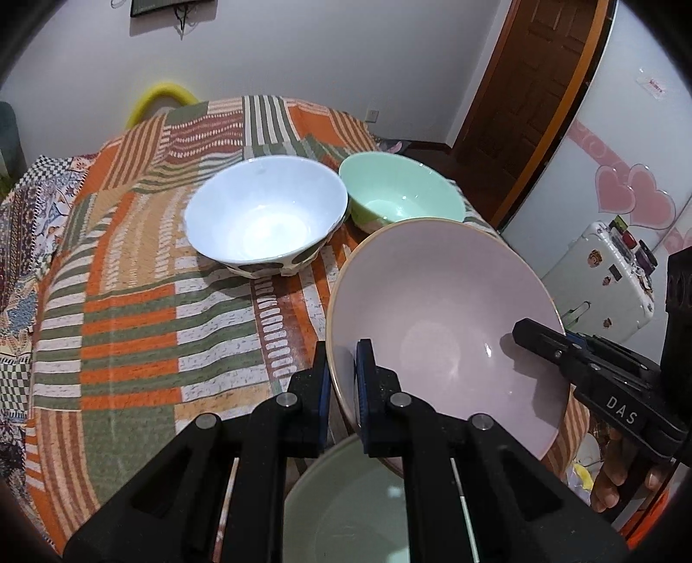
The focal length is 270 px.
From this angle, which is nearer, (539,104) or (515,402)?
(515,402)

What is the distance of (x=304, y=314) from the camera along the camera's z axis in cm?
20.3

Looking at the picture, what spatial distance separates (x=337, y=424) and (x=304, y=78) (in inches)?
60.79

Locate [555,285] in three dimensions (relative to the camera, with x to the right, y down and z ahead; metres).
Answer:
(0.697, 0.019, 0.687)

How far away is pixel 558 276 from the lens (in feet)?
2.21

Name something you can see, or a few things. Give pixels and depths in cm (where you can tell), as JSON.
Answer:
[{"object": "pink bowl", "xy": [441, 321], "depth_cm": 16.5}, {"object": "mint green bowl", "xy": [402, 195], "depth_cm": 32.1}, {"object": "patchwork cloth", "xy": [130, 312], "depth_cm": 18.3}, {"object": "pale green plate", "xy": [346, 503], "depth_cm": 13.4}, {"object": "yellow ring", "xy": [160, 102]}, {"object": "white bowl", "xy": [268, 217], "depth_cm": 25.8}]

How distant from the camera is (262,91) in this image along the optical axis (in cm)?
108.5

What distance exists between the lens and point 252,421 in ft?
0.21

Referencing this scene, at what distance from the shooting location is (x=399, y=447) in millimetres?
64

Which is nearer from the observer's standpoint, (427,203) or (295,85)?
(427,203)

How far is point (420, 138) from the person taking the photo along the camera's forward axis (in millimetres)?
1881

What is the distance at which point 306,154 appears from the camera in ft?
1.28

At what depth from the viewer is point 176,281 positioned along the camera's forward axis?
210mm

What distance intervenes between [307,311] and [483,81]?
2.28 metres

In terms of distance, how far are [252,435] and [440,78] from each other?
2.15 m

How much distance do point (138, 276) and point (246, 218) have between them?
129 millimetres

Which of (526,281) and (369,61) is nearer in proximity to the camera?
(526,281)

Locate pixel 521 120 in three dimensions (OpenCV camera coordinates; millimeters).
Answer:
(1230, -1121, 1319)
